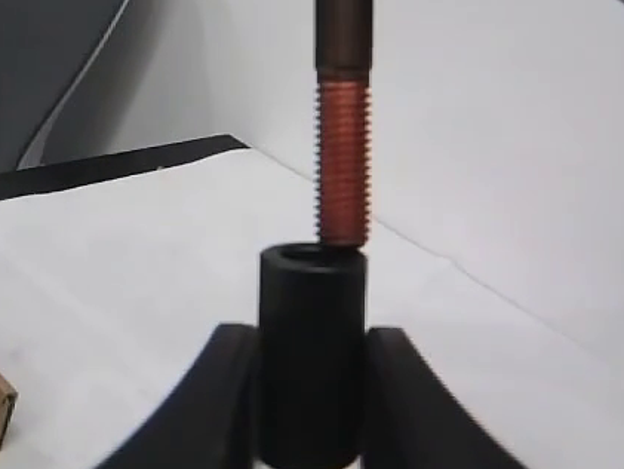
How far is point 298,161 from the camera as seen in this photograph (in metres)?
0.866

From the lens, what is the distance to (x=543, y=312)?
741mm

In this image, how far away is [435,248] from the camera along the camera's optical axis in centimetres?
79.0

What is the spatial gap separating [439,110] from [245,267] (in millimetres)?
270

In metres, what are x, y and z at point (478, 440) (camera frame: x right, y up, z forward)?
(0.019, -0.023, 0.085)

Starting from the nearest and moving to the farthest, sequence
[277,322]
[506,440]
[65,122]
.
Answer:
[277,322], [506,440], [65,122]

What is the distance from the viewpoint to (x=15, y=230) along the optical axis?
584 mm

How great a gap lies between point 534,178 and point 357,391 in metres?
0.640

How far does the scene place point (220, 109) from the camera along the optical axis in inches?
35.81

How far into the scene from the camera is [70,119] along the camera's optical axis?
1.052m

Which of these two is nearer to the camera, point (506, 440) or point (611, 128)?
point (506, 440)

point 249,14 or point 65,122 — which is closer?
point 249,14

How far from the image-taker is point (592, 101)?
665 millimetres

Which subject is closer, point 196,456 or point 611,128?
point 196,456

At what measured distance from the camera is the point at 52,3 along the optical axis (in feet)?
2.827

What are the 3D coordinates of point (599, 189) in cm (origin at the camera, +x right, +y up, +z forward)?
(26.5, 4.2, 68.1)

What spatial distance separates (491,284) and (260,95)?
347 mm

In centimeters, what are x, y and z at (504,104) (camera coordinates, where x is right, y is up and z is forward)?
(18.8, 12.7, 71.0)

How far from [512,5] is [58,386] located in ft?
1.686

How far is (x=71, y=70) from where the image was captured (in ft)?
2.754

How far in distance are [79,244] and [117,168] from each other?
15.8 cm

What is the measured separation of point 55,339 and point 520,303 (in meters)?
0.459

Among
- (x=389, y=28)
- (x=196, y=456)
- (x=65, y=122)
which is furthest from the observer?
(x=65, y=122)
